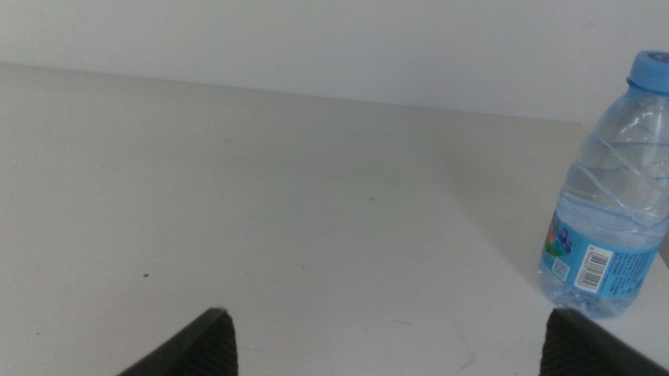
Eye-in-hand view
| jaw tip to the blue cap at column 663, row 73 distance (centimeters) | 23 |
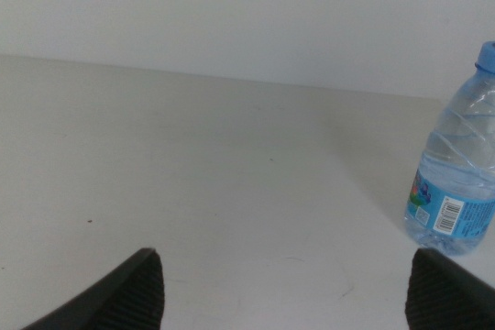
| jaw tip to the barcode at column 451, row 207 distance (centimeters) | 24 |
